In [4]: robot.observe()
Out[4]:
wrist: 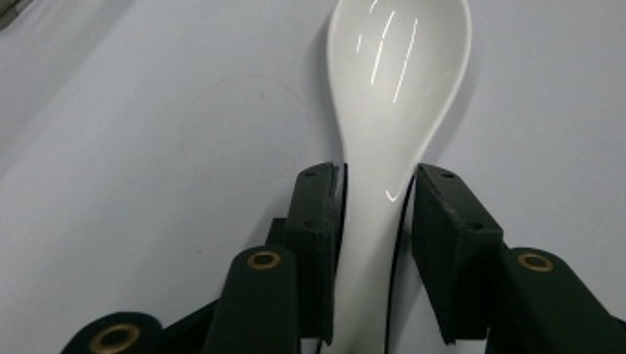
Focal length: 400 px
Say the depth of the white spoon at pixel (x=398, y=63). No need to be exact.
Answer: 11 centimeters
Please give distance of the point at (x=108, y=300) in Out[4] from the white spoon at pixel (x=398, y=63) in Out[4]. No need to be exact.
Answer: 10 centimeters
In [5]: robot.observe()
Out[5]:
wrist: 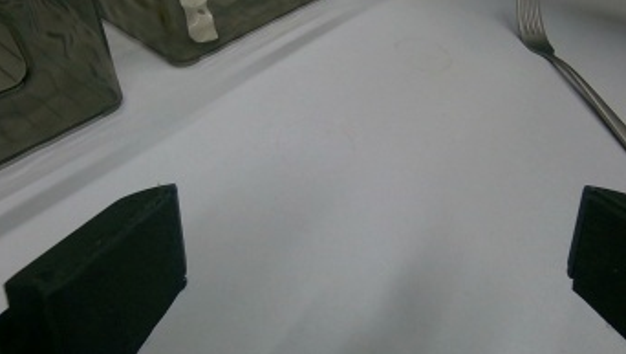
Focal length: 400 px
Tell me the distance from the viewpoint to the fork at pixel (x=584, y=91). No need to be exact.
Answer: 26 centimeters
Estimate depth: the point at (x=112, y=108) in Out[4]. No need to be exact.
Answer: 13 centimeters
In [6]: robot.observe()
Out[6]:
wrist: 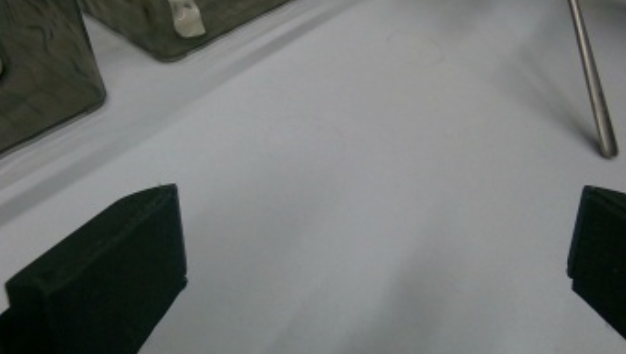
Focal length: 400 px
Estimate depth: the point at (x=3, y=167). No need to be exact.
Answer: 17 centimeters
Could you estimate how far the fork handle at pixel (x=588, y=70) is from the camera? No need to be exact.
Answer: 25 centimeters
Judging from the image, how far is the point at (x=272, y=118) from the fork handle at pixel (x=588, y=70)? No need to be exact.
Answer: 21 centimeters
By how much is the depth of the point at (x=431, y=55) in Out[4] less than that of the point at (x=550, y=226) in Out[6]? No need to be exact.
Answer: 8 centimeters
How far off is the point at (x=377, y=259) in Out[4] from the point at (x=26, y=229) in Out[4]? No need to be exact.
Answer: 10 centimeters
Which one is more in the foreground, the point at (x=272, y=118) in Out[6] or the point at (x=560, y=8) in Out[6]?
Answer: the point at (x=272, y=118) in Out[6]
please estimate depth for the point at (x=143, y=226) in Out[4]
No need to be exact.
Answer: 12 centimeters
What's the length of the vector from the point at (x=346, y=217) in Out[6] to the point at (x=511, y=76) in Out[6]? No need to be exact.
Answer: 17 centimeters
